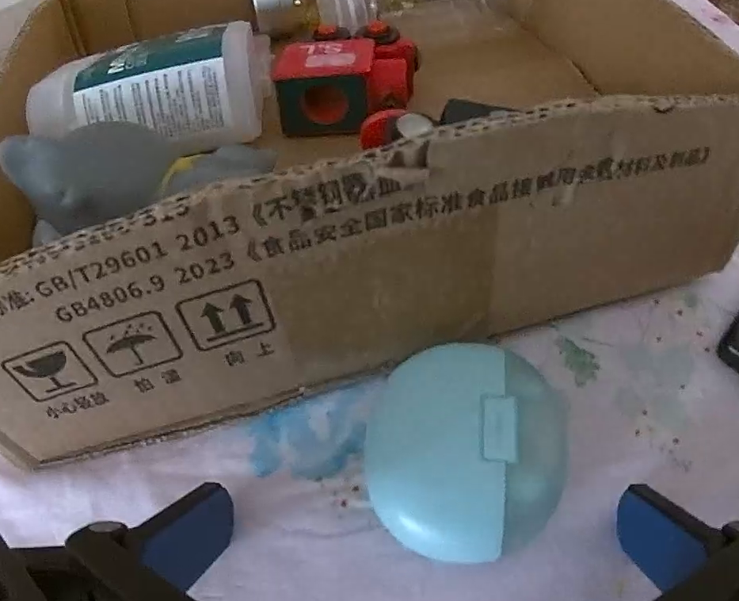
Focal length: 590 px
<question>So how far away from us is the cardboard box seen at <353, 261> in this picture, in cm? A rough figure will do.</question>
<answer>13 centimetres</answer>
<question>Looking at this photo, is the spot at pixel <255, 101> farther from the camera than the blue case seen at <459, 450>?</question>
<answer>yep</answer>
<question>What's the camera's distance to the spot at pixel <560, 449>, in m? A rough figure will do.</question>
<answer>0.14 metres</answer>
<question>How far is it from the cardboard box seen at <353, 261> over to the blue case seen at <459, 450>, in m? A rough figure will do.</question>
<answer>0.05 metres</answer>
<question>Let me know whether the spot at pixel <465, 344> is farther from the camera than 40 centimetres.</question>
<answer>nope</answer>
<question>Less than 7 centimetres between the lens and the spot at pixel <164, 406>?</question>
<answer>nope</answer>
